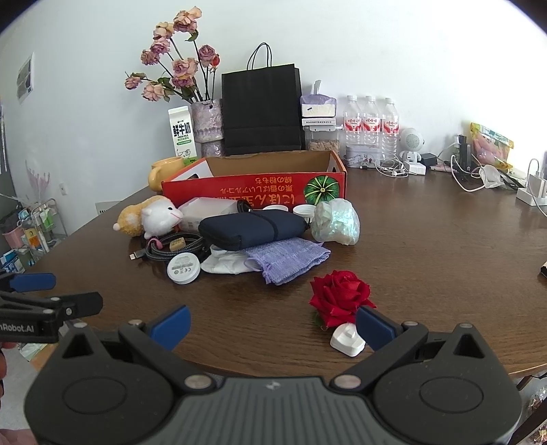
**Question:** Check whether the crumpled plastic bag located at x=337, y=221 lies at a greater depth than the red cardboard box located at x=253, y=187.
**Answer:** No

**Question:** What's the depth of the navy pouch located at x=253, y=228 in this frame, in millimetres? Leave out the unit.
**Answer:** 283

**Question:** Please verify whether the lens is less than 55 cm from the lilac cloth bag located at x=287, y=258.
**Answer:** Yes

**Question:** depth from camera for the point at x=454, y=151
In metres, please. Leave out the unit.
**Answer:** 0.663

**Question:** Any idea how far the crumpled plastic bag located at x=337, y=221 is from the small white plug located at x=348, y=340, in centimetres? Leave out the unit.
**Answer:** 15.5

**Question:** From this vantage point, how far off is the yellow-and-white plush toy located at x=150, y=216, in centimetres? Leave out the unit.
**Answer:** 33.0

